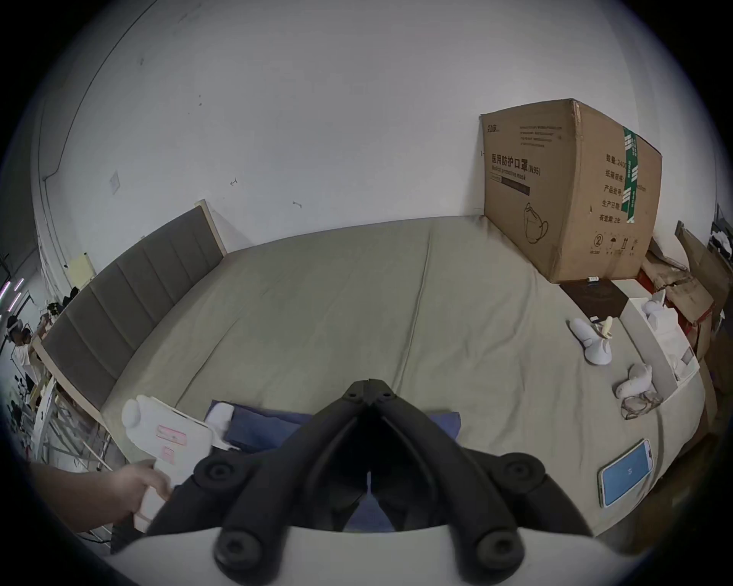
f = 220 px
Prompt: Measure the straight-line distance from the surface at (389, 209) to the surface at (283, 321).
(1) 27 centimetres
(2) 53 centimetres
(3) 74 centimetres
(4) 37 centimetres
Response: 3

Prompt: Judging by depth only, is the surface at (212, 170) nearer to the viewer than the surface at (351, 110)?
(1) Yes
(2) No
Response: 2

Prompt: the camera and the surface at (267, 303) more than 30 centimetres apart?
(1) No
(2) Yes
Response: 2

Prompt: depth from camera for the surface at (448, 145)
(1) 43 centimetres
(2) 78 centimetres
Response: 2

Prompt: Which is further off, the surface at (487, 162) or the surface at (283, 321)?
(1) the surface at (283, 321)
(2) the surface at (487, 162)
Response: 2

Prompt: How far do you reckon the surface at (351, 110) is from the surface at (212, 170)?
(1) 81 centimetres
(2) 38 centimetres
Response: 1

